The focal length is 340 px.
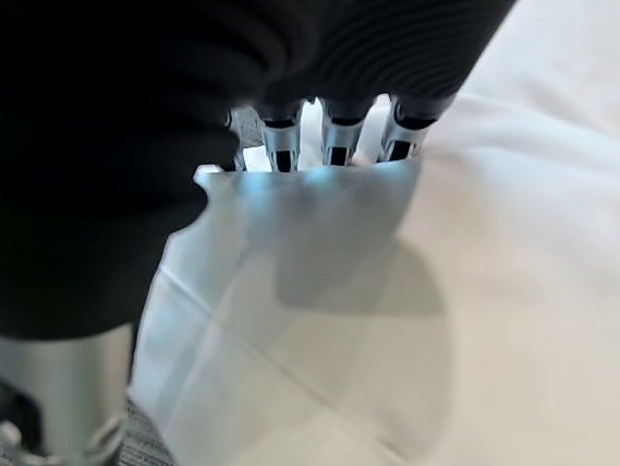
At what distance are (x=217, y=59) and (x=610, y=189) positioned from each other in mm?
203

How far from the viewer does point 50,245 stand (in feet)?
0.182

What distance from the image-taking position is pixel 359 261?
0.502 feet

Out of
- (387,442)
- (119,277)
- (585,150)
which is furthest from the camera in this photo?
(585,150)

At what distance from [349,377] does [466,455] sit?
0.053m

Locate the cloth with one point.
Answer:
[397, 309]

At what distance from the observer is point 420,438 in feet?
0.439

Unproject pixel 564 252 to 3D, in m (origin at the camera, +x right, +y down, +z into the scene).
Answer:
(0.119, 0.010, 0.167)

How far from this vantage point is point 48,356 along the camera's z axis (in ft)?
0.223

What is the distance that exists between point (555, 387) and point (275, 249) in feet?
0.441

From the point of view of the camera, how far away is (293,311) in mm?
148

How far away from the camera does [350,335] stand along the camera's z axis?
0.137 metres

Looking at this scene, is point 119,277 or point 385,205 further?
point 385,205

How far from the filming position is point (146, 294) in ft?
0.271

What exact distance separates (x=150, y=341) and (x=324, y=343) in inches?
3.20

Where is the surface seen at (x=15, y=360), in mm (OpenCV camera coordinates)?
(-61, 27, 67)

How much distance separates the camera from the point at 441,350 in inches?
5.49

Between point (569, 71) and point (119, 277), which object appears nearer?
point (119, 277)
